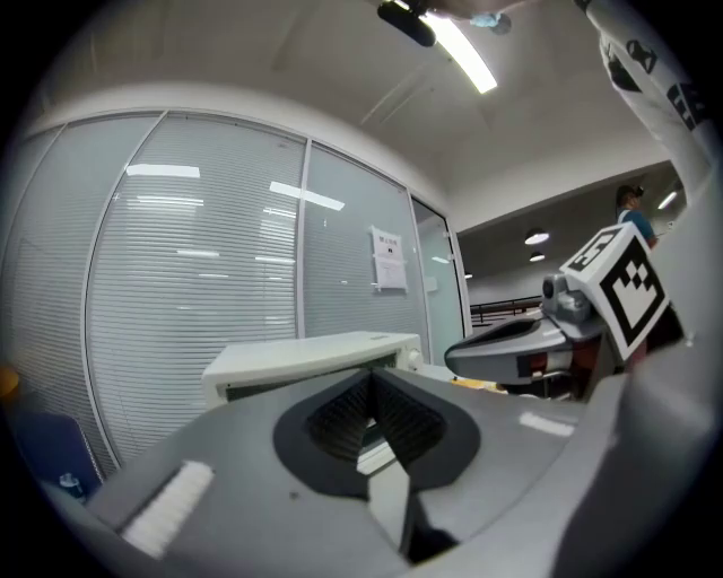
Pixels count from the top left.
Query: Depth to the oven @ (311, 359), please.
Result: 23.4 centimeters
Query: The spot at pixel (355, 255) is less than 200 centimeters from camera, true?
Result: yes
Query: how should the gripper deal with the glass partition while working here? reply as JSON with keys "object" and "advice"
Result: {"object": "glass partition", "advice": "Keep the gripper clear of it and move slowly nearby, since glass can crack if hit."}
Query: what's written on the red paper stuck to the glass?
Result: The paper is white, not red; its text is too blurry to read.
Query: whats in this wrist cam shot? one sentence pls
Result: A fisheye view past a grey gripper shows a white boxy appliance in front of glass partitions with blinds, with another gripper carrying black-and-white markers on the right and a person in a cap behind it.
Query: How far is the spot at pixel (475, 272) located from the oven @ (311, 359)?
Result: 690.0 centimeters
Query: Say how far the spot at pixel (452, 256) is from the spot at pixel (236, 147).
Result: 243.7 centimeters
